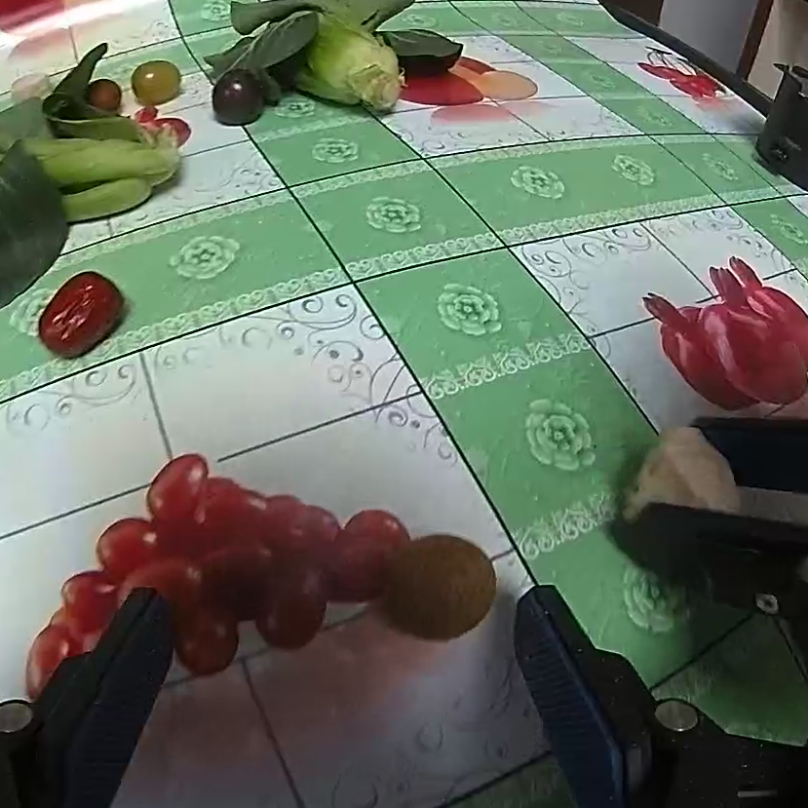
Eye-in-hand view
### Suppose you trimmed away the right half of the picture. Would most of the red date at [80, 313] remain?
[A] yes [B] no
A

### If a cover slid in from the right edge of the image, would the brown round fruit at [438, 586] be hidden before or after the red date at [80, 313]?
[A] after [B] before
B

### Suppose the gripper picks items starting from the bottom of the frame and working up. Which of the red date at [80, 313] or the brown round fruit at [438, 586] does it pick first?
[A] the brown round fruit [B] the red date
A

